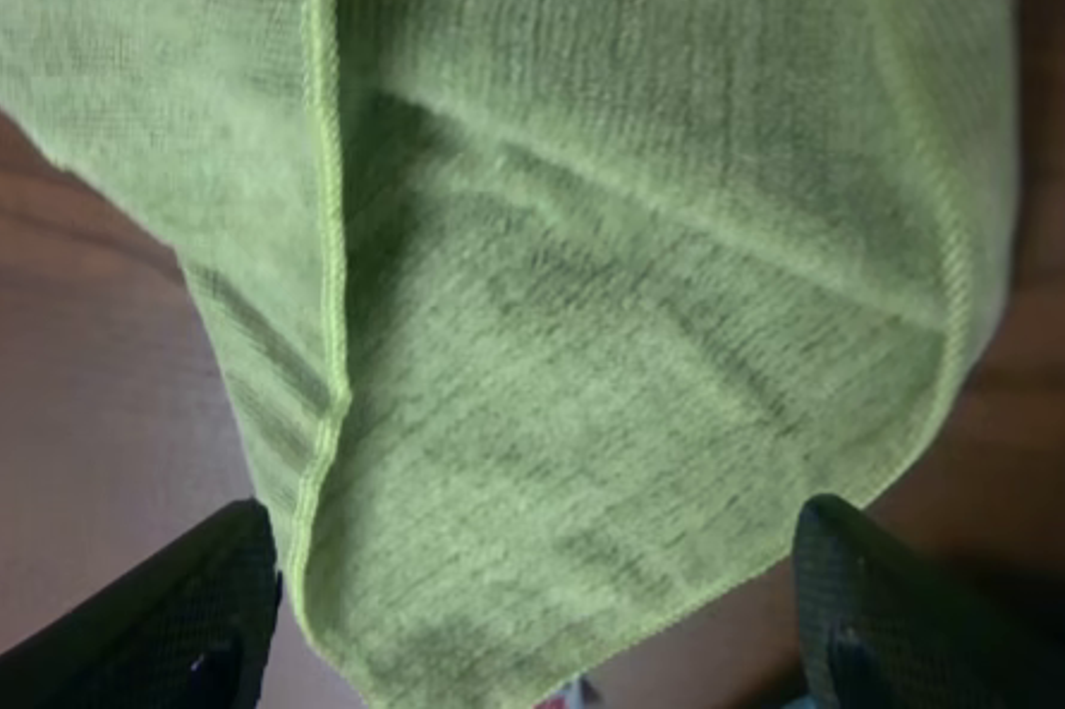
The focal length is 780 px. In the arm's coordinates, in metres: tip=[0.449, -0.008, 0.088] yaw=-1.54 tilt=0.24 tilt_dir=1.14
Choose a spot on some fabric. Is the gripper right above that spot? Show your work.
Fabric: at (544, 111)
Spot straight below the gripper: (612, 302)
Gap right in the picture ≈ -0.013 m
Gap up in the picture ≈ 0.046 m
Picture right, in the arm's axes = (cos(yaw), sin(yaw)) = (cos(-1.54), sin(-1.54)) = (0.031, -1.000)
Picture up, in the arm's axes = (-sin(yaw), cos(yaw)) = (1.000, 0.031)
Move = gap right × picture right + gap up × picture up = -0.013 × (0.031, -1.000) + 0.046 × (1.000, 0.031) = (0.046, 0.014) m
Target = tip + move = (0.449, -0.008) + (0.046, 0.014) = (0.495, 0.006) m
Distance to move = √(0.046² + 0.014²) = 0.048 m
Lined up (within 0.02 m)? 0.048 ≥ 0.02, so no
